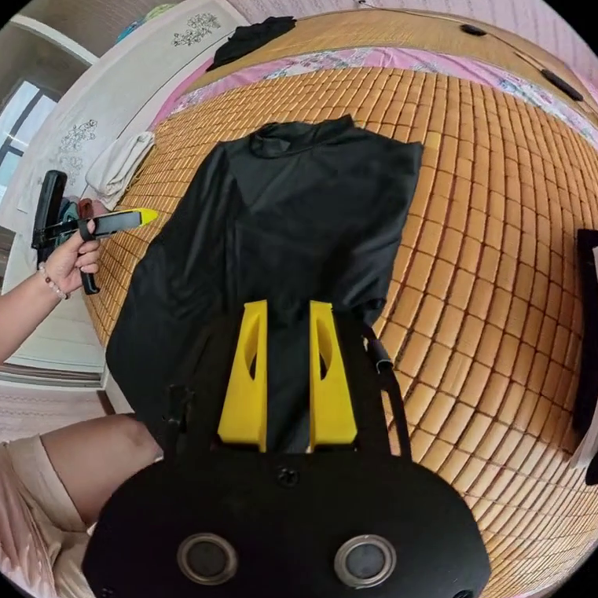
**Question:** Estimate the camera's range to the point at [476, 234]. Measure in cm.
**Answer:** 18.1 centimetres

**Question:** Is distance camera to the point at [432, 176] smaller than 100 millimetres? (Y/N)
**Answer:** N

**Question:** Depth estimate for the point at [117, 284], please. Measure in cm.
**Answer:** 41.5 centimetres

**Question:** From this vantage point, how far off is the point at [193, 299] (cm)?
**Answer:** 29.2 centimetres

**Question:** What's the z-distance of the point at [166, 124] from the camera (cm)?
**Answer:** 62.4 centimetres

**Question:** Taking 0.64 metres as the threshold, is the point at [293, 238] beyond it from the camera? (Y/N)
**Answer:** N

